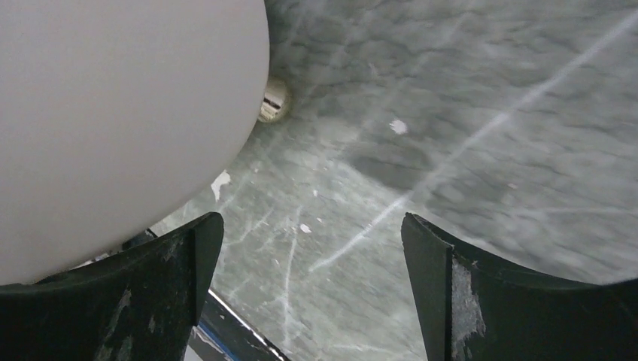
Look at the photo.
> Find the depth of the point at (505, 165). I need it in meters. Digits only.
0.135
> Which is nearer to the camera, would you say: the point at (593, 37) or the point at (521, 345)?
point at (521, 345)
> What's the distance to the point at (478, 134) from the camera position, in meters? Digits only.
0.137
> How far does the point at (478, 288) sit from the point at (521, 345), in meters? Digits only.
0.015
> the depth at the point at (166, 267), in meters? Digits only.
0.099
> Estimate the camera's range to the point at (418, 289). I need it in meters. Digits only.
0.122
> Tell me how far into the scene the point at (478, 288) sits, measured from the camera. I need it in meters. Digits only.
0.076
